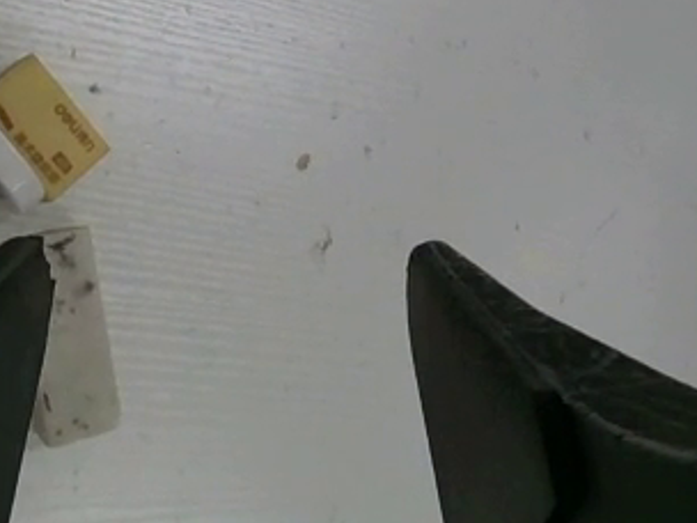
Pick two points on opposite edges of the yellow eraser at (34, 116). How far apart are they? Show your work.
Physical span ~ 3.2 cm
Edge pixels: (1, 74), (80, 175)
Span in pixels = sqrt((80 - 1)**2 + (175 - 74)**2) = 128 px
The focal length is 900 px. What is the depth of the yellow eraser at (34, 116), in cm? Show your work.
Distance from the camera = focal length * physical span / span in pixels = 900 * 3.2 / 128 = 22.5 cm
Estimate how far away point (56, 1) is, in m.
0.241
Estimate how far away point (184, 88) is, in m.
0.259
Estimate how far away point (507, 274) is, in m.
0.317
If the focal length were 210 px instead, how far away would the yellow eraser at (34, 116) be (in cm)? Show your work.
Distance from the camera = focal length * physical span / span in pixels = 210 * 3.2 / 128 = 5.2 cm
